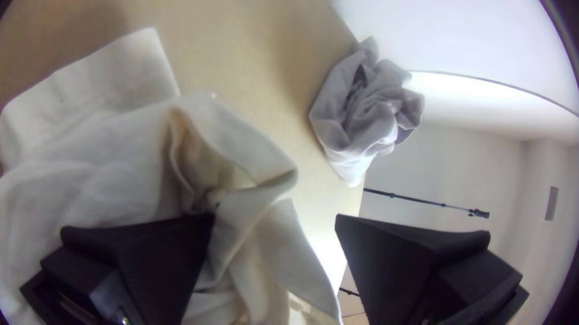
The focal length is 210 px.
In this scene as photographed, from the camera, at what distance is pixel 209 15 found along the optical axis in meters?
0.124

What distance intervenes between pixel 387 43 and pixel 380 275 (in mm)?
685

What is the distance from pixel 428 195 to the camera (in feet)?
4.193

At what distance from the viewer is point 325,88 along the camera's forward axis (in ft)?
0.830

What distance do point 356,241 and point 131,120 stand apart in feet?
0.395

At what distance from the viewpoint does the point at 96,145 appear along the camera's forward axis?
0.074 m

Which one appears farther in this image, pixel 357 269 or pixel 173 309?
pixel 357 269

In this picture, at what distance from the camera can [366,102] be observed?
0.880 ft

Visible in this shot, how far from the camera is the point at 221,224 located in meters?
0.099

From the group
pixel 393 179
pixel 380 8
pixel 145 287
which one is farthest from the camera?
pixel 393 179

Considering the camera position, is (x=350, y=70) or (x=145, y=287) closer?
(x=145, y=287)

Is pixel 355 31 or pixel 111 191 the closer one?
pixel 111 191

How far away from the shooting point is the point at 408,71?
2.088ft

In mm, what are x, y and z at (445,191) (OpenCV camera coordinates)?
(1309, 194, 1197)

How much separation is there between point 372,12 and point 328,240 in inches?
21.33

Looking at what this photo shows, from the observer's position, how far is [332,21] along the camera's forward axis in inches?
10.61

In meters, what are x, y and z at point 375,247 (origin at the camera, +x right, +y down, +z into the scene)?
(0.039, 0.031, 0.070)

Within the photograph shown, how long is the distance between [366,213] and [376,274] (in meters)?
1.272

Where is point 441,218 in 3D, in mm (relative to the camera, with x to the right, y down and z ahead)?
(1178, 366, 1088)

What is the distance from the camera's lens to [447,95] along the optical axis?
70.3 cm

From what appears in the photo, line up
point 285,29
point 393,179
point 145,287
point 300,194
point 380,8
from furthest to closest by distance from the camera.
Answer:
1. point 393,179
2. point 380,8
3. point 300,194
4. point 285,29
5. point 145,287

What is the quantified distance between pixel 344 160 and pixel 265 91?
125 mm

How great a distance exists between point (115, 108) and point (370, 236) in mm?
145
